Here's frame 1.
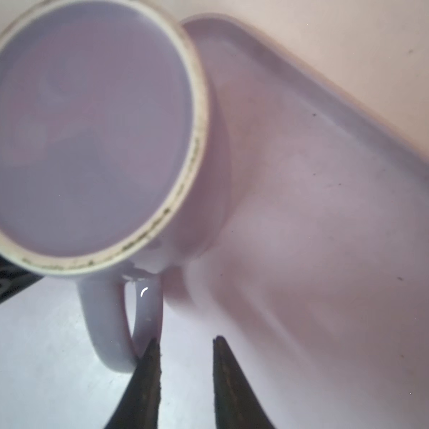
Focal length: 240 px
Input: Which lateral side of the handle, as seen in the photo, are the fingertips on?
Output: right
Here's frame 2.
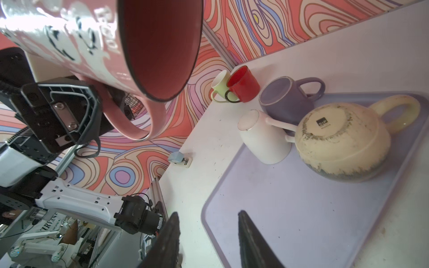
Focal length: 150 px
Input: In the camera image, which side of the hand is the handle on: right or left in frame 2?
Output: right
